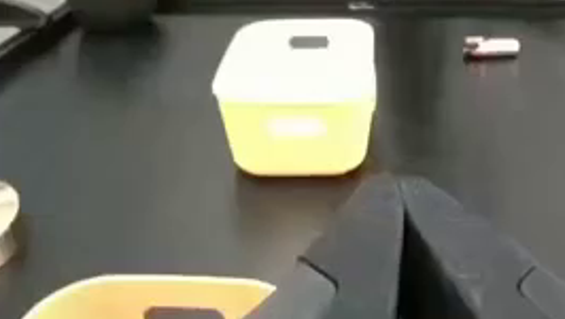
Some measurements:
1. If I'm looking through this camera, how far away is the spot at pixel (x=196, y=213), in cm?
43 centimetres
2. please estimate depth for the spot at pixel (x=481, y=303)
[cm]
7 centimetres
3. Which has the larger depth value, the spot at pixel (x=245, y=228) or the spot at pixel (x=92, y=300)?
the spot at pixel (x=245, y=228)
4. the spot at pixel (x=13, y=88) further from lens than the spot at pixel (x=153, y=135)
Write 1 for yes and 0 for no.
1
5. I want to know how far the spot at pixel (x=105, y=128) is from the camera. [cm]
54 centimetres
